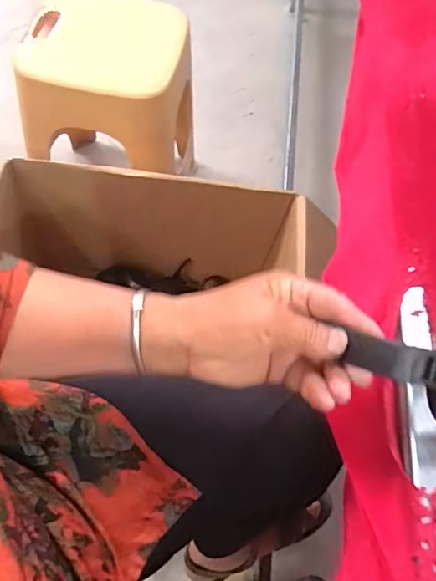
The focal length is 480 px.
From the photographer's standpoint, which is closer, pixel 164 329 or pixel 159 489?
pixel 164 329

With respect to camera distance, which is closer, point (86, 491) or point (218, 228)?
point (86, 491)

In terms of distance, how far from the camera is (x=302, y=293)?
31.4cm

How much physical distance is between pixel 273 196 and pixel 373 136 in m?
0.378

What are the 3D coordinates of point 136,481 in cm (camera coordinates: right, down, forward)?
(-6.6, 15.2, 39.2)

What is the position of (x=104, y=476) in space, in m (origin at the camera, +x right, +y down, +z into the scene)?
(-0.091, 0.146, 0.386)

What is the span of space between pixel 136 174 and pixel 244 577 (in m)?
0.738

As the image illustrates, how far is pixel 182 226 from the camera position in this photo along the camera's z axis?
94.8 cm

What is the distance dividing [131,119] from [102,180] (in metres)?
0.127

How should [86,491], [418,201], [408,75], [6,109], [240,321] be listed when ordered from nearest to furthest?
1. [240,321]
2. [86,491]
3. [418,201]
4. [408,75]
5. [6,109]

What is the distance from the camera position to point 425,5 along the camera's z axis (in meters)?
0.553

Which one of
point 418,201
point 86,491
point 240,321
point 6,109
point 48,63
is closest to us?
point 240,321

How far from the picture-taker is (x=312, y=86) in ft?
6.225

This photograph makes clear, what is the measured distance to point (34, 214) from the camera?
3.086 ft

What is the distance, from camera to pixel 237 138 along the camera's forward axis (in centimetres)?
151.0

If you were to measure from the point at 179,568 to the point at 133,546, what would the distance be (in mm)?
566

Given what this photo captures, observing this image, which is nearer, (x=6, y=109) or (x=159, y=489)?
(x=159, y=489)

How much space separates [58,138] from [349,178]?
0.921 m

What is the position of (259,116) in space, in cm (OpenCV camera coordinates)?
(13.2, -56.5, 154.6)

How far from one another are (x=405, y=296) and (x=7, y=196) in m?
0.780

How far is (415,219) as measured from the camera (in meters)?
0.413

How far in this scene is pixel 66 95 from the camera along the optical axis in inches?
31.94

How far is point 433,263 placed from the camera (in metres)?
0.388
